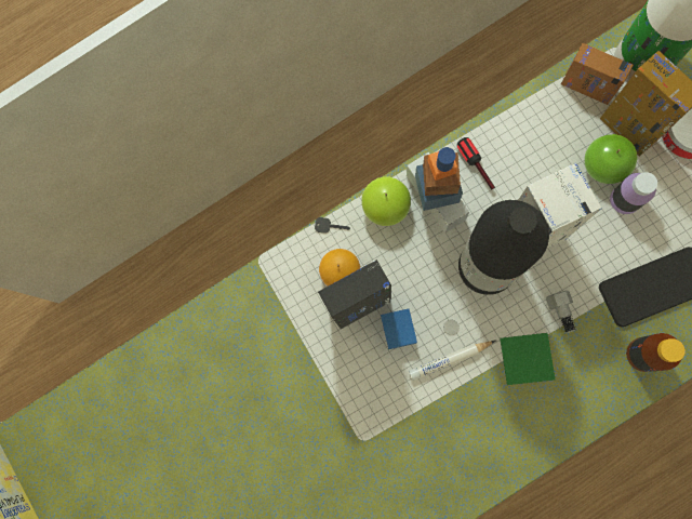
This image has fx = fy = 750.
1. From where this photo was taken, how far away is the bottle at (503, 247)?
89.2 cm.
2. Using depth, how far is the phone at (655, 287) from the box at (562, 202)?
26.9 cm.
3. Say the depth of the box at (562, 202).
96.4 cm.
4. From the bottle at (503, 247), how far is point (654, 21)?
40.7 cm.
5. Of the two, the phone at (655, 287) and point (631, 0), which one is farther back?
Point (631, 0).
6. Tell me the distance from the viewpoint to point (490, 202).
117.2 cm.
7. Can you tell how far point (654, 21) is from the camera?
103.2 cm.
